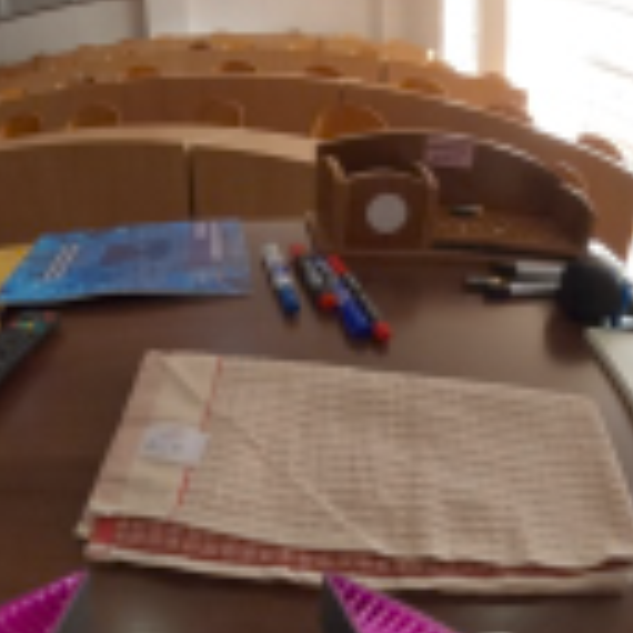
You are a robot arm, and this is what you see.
Which is at less depth: pixel (435, 136) or pixel (191, 602)? -> pixel (191, 602)
What's the camera depth reading for the checked towel @ (369, 469)? -> 0.30 m
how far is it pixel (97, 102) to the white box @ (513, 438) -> I don't see a white box.
